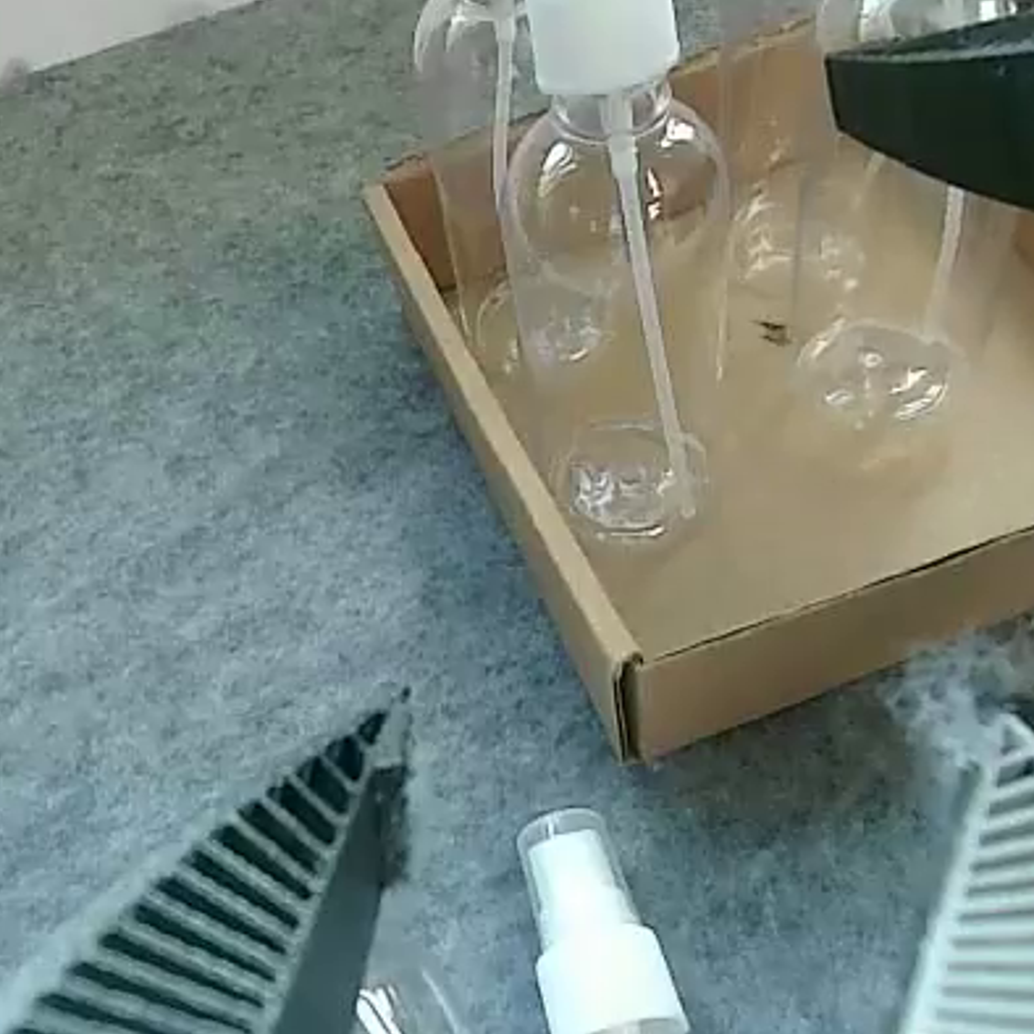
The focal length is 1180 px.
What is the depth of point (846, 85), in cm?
18.9
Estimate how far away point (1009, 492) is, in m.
0.251
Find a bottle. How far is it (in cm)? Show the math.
Location: (615, 208)
Edge pixels: (507, 233), (728, 233)
Size in the image = 728 − 507 = 221 px
True size ≈ 4.0 cm
Distance = focal length × true size ÷ size in the image = 1180 × 4.0 ÷ 221 = 21.4 cm
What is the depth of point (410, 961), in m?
0.218
